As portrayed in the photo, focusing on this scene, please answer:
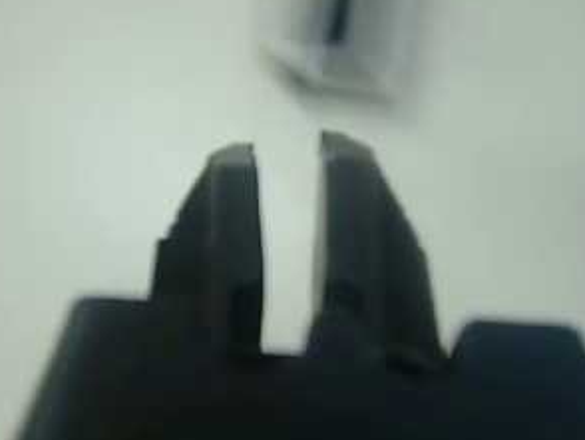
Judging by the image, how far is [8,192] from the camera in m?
0.300

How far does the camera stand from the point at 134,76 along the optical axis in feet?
1.014

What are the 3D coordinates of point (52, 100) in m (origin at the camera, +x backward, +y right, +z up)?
(-0.314, -0.129, 0.064)

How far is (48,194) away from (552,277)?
23.8 cm

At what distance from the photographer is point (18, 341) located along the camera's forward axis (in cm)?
27.4

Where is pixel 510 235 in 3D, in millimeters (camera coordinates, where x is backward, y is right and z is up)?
(-250, 92, -7)

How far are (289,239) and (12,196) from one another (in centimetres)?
14.8

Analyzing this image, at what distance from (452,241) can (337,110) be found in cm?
8.2

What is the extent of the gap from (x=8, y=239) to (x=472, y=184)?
225mm

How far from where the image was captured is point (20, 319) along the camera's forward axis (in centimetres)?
27.7

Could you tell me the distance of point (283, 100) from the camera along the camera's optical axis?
28.7 centimetres

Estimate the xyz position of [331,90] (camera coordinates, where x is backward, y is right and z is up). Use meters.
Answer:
(-0.281, 0.019, 0.062)

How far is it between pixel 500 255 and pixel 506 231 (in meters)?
0.011

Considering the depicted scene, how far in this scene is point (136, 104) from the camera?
30.4cm

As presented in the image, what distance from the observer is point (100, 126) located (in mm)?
303

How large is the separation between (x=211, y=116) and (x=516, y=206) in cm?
14.9

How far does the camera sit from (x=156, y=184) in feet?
0.944

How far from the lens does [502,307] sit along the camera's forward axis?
0.784ft
